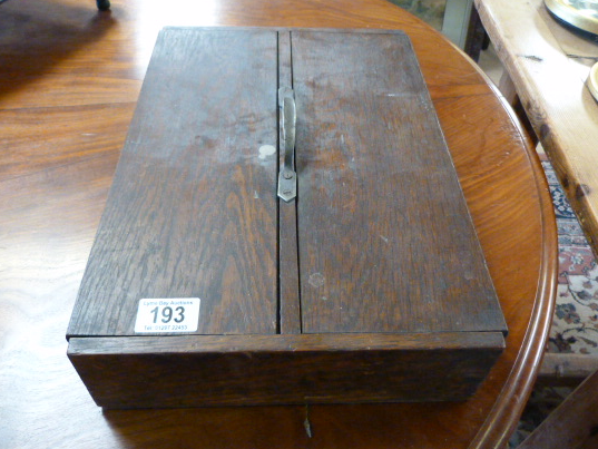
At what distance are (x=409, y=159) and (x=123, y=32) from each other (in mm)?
662

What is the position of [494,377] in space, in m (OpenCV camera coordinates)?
(0.20, 0.16, 0.58)

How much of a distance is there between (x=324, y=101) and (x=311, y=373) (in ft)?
1.28

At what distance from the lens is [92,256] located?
1.81ft

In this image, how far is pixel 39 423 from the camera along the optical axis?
21.1 inches

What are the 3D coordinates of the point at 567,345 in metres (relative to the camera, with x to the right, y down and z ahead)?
(0.70, 0.32, 1.45)

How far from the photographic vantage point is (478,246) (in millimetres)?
580

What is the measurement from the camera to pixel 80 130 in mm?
843

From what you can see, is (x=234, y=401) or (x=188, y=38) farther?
(x=188, y=38)

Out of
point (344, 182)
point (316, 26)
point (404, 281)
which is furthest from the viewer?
point (316, 26)

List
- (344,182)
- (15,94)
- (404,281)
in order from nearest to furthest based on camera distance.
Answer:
(404,281)
(344,182)
(15,94)

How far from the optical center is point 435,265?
0.56 metres

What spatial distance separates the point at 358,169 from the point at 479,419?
0.98 feet

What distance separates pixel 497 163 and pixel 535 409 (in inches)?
30.7

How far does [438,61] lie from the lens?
3.36ft

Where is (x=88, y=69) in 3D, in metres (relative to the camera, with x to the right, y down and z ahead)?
(-0.35, -0.26, 0.97)

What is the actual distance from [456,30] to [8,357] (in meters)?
2.28

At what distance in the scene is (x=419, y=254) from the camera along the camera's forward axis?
566mm

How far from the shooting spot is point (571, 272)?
1614 millimetres

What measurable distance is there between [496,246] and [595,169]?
0.17m

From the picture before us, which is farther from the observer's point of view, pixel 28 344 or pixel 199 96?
pixel 199 96

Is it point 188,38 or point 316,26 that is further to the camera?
point 316,26

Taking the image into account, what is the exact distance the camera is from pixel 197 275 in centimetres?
54
